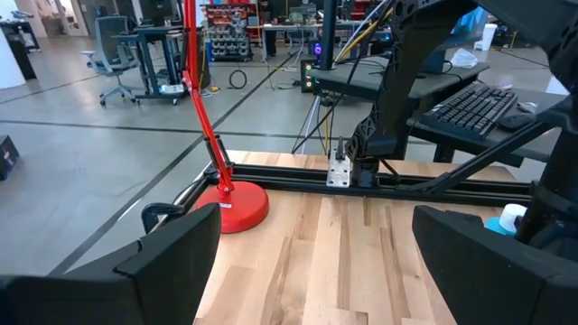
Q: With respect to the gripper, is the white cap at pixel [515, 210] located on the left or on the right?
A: Right
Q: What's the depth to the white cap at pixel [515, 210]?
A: Roughly 32.8 cm
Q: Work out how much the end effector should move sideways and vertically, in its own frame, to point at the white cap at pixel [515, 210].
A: 24.3 cm right; 10.5 cm down
